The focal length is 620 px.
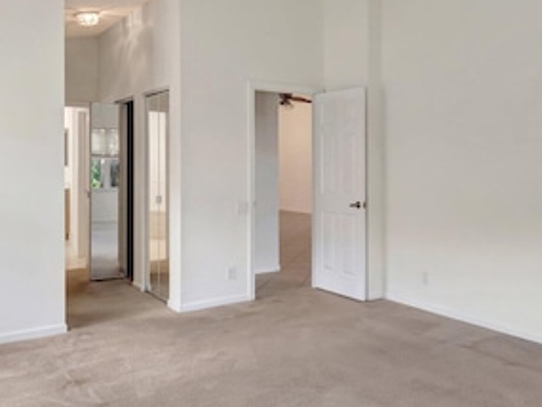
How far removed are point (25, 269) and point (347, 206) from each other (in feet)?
9.06

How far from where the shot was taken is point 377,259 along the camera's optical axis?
5825 millimetres

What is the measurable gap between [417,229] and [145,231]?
275cm

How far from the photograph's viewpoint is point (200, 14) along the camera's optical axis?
5525 mm

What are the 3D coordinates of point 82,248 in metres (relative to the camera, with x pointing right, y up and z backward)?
(-2.37, -0.55, -8.34)

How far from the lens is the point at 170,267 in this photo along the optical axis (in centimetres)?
585

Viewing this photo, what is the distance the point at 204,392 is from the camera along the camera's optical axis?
12.3ft

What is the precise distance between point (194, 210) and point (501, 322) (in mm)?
2765

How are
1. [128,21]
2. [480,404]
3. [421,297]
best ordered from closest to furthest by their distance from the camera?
[480,404]
[421,297]
[128,21]

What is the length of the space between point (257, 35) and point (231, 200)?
1.58m

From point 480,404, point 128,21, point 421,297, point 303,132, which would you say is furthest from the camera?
point 303,132

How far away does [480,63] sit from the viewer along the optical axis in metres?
4.69

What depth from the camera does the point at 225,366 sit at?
419cm

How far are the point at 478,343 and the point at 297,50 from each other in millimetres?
3239

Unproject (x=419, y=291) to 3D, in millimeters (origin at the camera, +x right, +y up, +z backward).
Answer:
(1341, -788, -5476)

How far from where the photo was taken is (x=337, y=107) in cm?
594

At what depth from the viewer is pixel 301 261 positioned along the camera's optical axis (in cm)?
806

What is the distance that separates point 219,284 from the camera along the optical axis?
5.82 meters

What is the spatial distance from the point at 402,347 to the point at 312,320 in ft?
3.26

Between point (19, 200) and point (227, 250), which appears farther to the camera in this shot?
point (227, 250)

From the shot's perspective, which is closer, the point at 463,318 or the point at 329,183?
the point at 463,318

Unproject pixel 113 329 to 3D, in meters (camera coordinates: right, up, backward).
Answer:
(-1.22, -0.99, -5.17)

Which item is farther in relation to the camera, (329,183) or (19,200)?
(329,183)
